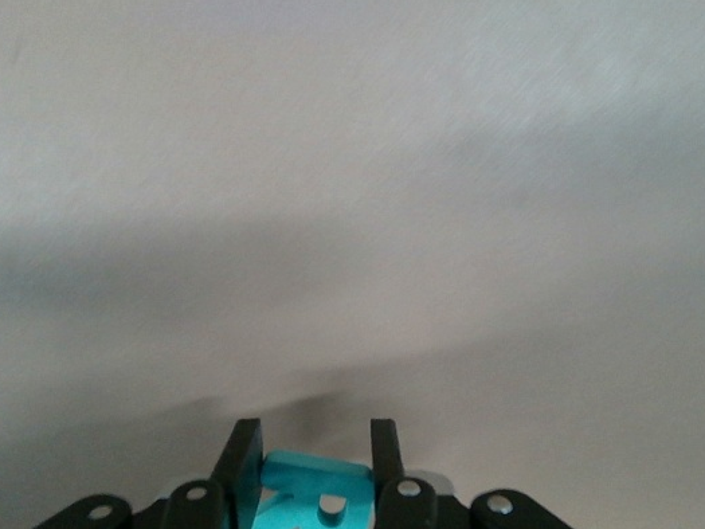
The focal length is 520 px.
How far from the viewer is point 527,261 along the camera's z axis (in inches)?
7.58

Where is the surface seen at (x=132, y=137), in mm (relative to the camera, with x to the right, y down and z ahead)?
(-76, -44, 176)

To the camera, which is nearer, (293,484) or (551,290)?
(293,484)

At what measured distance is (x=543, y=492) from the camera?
0.681 ft

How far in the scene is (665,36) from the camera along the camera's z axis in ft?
0.601

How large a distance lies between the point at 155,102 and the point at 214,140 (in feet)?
0.076

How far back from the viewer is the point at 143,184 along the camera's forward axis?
179 millimetres

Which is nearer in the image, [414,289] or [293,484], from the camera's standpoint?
[293,484]

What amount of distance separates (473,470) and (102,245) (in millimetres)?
162

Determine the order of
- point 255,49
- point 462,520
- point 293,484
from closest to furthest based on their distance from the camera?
point 462,520, point 293,484, point 255,49

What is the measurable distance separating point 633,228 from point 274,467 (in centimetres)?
15.2

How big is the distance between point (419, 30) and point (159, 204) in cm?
10.9

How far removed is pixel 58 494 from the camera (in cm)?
19.4

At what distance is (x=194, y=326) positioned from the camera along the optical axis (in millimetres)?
188

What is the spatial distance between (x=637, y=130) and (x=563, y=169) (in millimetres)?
31

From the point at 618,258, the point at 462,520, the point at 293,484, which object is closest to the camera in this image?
the point at 462,520

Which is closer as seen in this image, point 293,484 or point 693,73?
point 293,484

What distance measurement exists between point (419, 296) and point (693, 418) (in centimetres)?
12.3

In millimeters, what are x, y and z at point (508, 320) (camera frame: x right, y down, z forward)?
(58, 21, 196)

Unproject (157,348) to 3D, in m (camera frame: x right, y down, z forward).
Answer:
(-0.071, 0.030, 0.188)

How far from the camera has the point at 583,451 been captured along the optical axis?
0.676 feet

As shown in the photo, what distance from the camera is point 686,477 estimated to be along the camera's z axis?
0.693ft

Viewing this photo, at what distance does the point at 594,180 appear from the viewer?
190 millimetres
